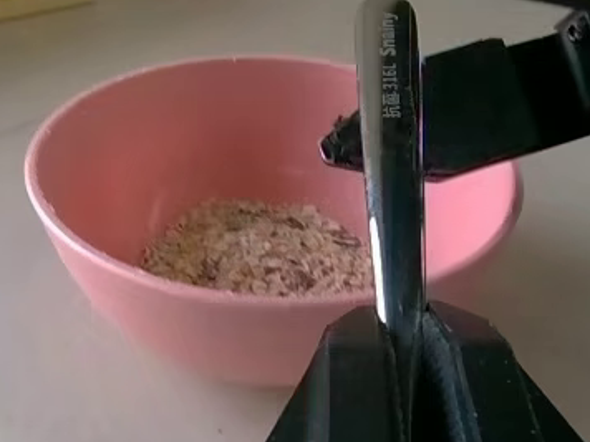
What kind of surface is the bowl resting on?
A plain, pale, light-coloured surface.
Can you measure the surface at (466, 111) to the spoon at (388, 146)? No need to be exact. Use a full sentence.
The distance of the surface at (466, 111) from the spoon at (388, 146) is about 54 millimetres.
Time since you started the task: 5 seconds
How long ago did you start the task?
5 seconds ago.
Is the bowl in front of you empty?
No, it isn't.
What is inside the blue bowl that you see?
The bowl is pink, not blue, and it holds what look like dry oats or flakes.
